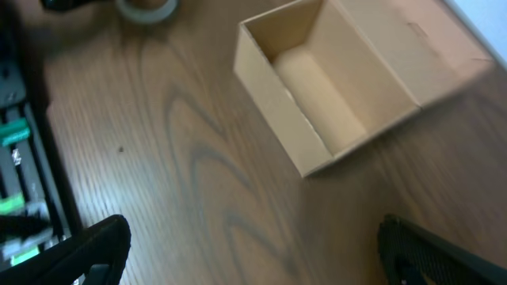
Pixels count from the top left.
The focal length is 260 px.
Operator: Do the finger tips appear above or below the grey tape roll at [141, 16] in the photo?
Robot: In the photo, the finger tips are below the grey tape roll at [141, 16].
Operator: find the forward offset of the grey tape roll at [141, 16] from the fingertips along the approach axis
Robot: 36.5 centimetres more.
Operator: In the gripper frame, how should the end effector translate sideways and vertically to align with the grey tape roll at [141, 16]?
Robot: Move the gripper 17.2 centimetres left and 8.4 centimetres up.
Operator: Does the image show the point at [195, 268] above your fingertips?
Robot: No.
